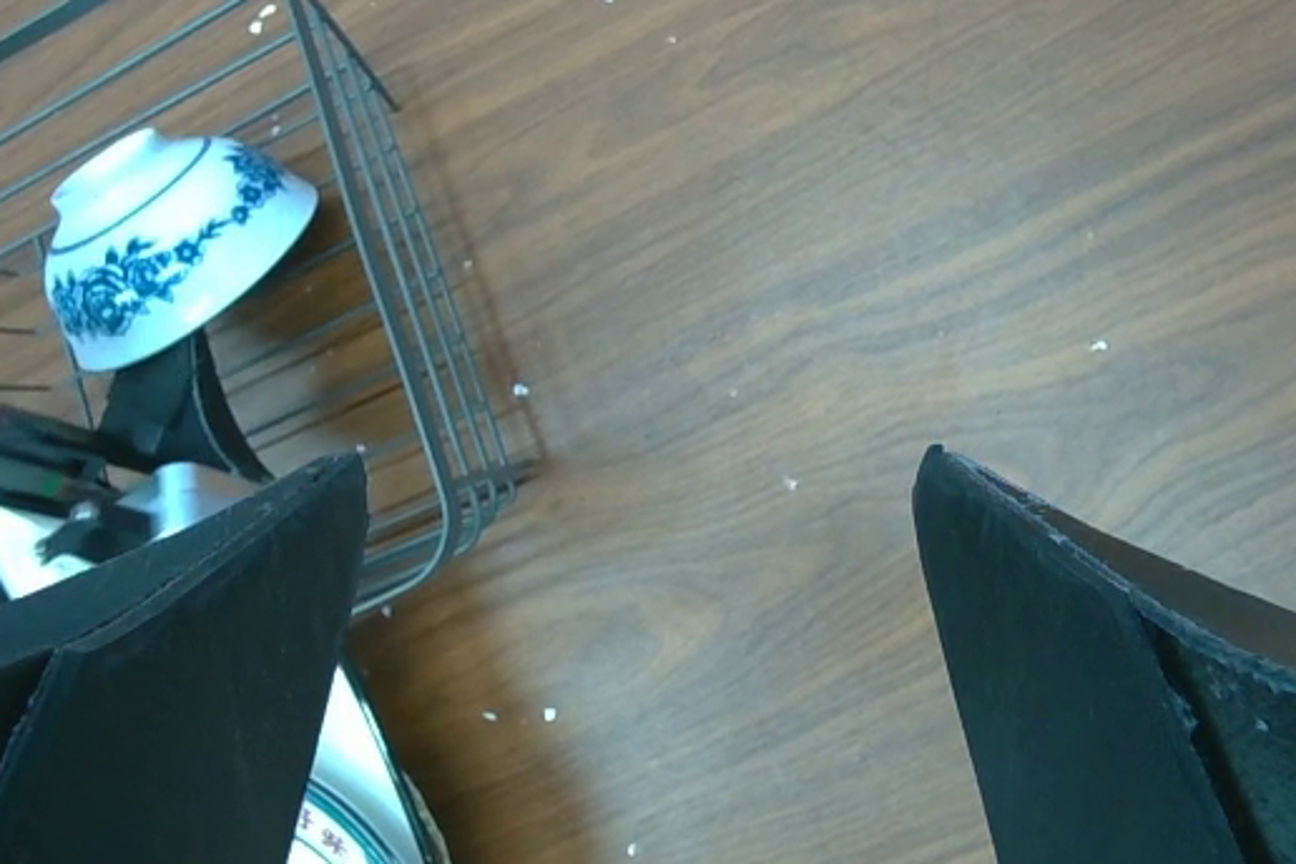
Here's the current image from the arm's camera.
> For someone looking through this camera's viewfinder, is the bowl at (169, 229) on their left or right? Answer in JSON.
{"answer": "left"}
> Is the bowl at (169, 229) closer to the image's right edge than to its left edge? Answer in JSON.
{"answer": "no"}
